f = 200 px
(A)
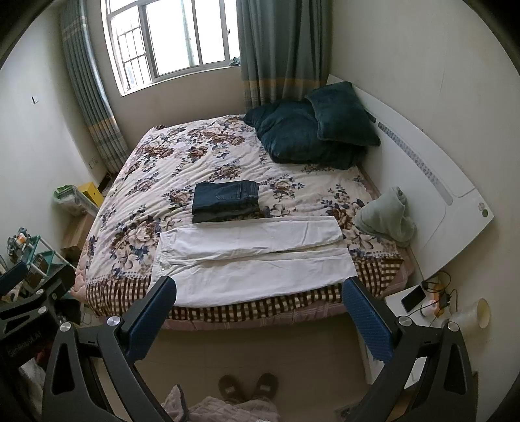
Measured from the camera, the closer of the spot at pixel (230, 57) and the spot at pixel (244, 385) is the spot at pixel (244, 385).
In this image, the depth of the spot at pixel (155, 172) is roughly 49.0in.
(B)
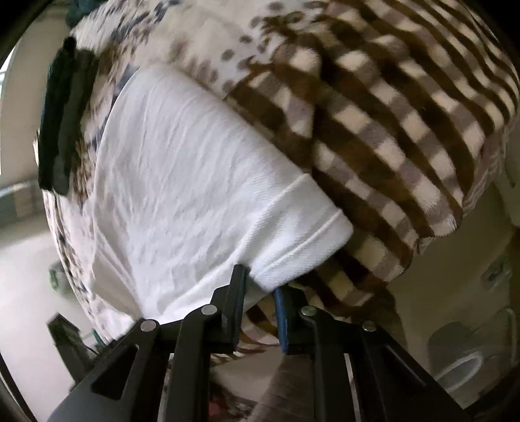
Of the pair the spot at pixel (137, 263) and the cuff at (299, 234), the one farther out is the spot at pixel (137, 263).
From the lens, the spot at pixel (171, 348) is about 2.6in away.
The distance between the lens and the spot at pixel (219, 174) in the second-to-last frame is 45.9in.
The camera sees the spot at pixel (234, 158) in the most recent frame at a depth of 4.5in.
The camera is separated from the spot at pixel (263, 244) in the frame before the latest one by 33.3in.
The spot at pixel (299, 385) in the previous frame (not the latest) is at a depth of 36.4in.
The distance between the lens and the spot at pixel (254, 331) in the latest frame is 6.5in.
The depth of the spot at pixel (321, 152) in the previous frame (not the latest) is 47.0in.
